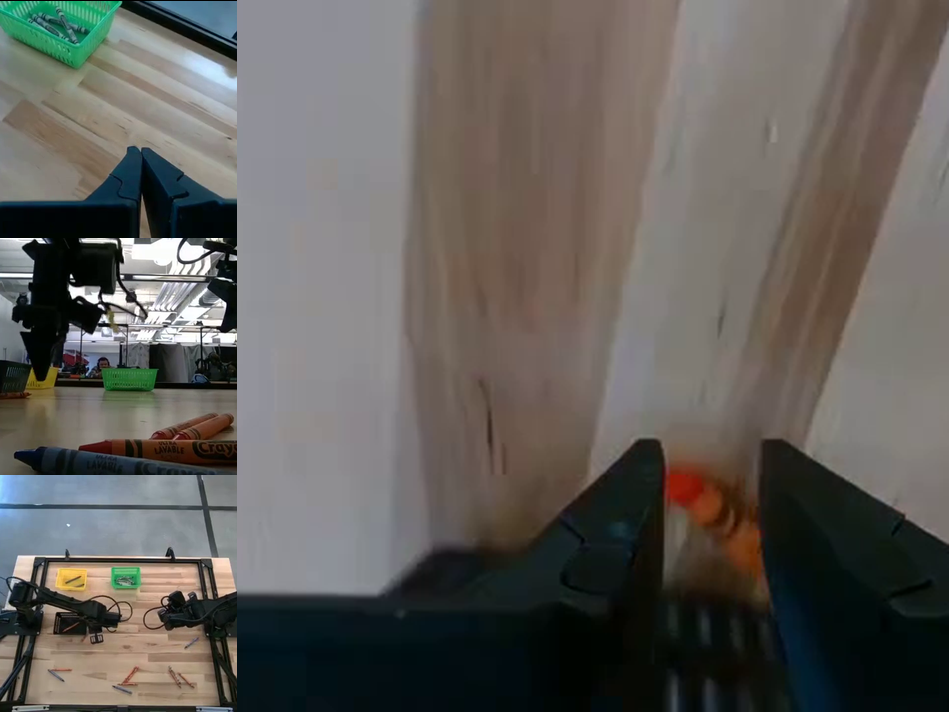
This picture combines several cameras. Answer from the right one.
between the surface at <364, 419> and the surface at <631, 266> which is further from camera
Use a full sentence.

Between the surface at <364, 419> and the surface at <631, 266>, the one lying at greater depth is the surface at <364, 419>.

Is the orange crayon at <690, 493> at less than 11 cm from the camera? Yes or no?

No.

Say how far the orange crayon at <690, 493> is from the surface at <853, 266>. Roughly is fine. Use a full sentence.

The 3D distance between the orange crayon at <690, 493> and the surface at <853, 266> comes to 6 cm.

What's the range from the camera to the surface at <853, 266>? Roughly is fine. Use a full sentence.

The distance between the lens and the surface at <853, 266> is 12 cm.

